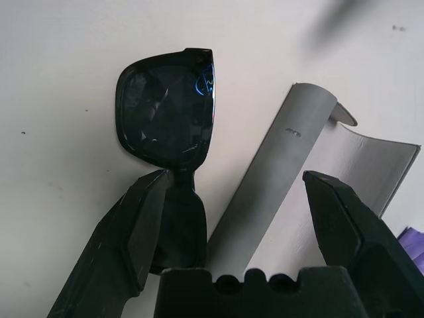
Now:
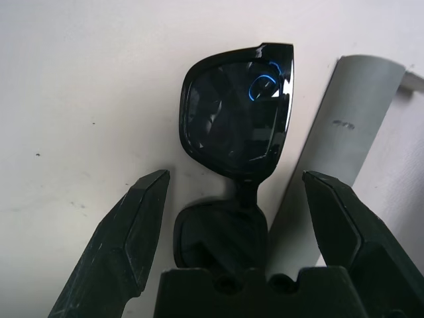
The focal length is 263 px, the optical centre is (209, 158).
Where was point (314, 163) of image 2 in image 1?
[269, 160]
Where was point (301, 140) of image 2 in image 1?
[259, 142]
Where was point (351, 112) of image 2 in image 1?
[299, 125]
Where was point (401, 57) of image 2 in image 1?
[333, 92]
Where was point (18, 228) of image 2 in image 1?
out of view
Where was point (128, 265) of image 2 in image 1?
on the gripper
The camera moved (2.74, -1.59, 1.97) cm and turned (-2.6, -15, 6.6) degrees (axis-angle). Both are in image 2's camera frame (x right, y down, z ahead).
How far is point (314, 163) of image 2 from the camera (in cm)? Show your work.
Same point in image 1: (269, 160)
Lens distortion: small
With the camera's turn undone = (269, 160) rotated by (2.6, 15, -6.6) degrees = (347, 136)
Shift in x = 347 - 314 = 33 px
Pixels from centre = 347 - 209 = 138 px
Depth = (focal length * move right - pixels from centre * move ahead) / shift = (263 * 2.74 - 138 * 1.97) / 33 = (720.62 - 271.86) / 33 = 448.76 / 33 = 13.6 cm
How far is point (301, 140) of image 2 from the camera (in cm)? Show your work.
Same point in image 1: (259, 142)
Lens distortion: small
With the camera's turn undone = (259, 142) rotated by (2.6, 15, -6.6) degrees = (333, 118)
Shift in x = 333 - 301 = 32 px
Pixels from centre = 333 - 209 = 124 px
Depth = (focal length * move right - pixels from centre * move ahead) / shift = (263 * 2.74 - 124 * 1.97) / 32 = (720.62 - 244.28) / 32 = 476.34 / 32 = 14.9 cm
